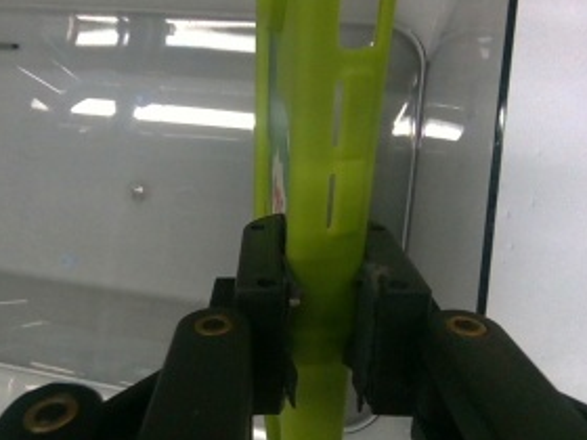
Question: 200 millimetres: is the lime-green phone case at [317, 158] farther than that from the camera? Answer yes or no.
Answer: no

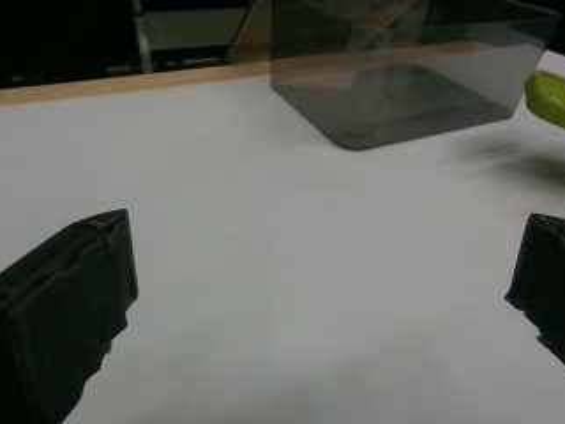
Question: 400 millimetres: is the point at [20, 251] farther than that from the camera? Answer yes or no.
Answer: no

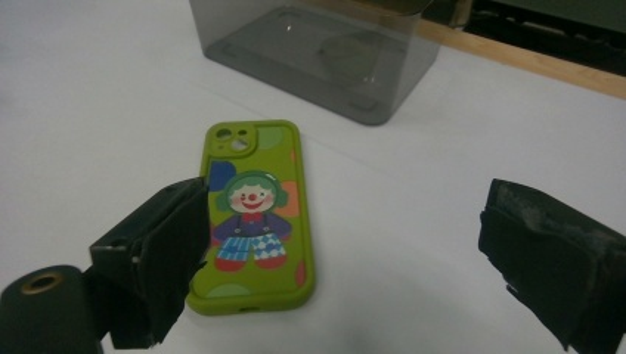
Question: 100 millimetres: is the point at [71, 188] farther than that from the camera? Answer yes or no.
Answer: yes

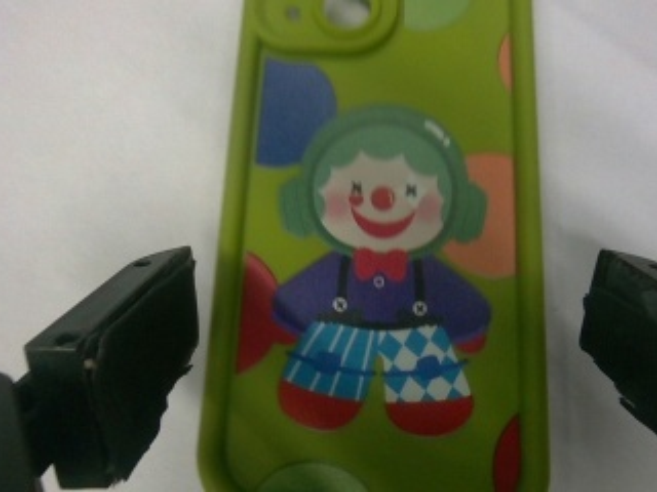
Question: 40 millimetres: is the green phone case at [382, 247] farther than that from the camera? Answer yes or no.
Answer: yes

